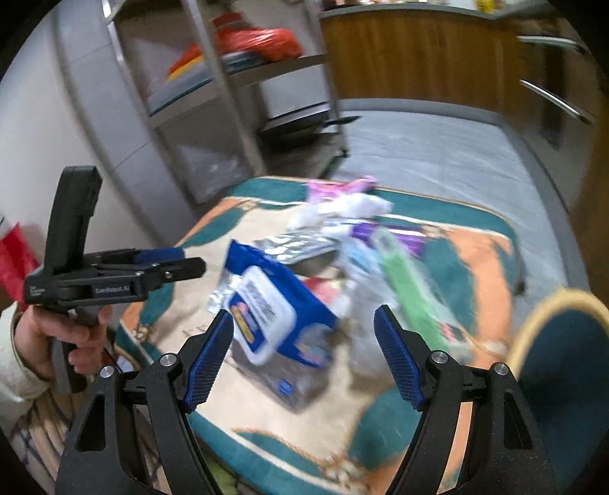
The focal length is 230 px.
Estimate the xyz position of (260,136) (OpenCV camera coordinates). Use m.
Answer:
(-0.185, -0.484, 0.883)

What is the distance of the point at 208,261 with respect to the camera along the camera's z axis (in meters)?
0.346

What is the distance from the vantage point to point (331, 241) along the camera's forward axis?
291 mm

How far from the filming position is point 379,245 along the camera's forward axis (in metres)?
0.205

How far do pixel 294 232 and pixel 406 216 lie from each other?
0.520 ft

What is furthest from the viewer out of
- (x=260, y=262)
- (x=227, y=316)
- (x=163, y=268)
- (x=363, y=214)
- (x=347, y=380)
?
(x=363, y=214)

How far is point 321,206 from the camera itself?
12.91 inches

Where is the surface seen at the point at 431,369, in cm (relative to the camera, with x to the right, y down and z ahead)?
(4.4, 4.1, 6.5)

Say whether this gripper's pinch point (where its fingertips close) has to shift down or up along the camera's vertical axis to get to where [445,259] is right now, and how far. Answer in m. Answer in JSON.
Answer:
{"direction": "up", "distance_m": 0.028}

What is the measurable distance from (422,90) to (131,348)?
176.8 cm

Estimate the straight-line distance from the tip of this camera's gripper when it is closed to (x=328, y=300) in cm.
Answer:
8.6

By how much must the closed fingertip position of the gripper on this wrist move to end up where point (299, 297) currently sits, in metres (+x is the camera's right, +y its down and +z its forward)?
(-0.005, -0.001, 0.052)

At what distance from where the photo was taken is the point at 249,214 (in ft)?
1.322

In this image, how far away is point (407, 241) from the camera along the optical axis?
0.877 ft

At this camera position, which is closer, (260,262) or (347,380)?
(347,380)

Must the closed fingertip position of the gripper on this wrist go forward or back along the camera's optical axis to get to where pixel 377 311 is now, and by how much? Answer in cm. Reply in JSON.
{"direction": "back", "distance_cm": 2.1}

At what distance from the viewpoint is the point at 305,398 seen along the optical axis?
0.182m

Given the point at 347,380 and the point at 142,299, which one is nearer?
the point at 142,299

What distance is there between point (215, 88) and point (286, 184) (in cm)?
24.7

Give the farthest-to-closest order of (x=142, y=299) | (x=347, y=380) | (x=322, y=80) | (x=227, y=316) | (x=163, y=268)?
1. (x=322, y=80)
2. (x=347, y=380)
3. (x=163, y=268)
4. (x=142, y=299)
5. (x=227, y=316)

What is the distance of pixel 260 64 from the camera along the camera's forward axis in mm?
428

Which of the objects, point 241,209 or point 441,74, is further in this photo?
point 441,74

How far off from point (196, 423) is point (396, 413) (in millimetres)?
194

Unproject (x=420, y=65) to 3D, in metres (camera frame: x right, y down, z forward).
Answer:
(0.713, -1.151, 0.968)

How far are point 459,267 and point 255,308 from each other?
226 millimetres

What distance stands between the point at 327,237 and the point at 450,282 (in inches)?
6.24

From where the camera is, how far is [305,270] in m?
0.275
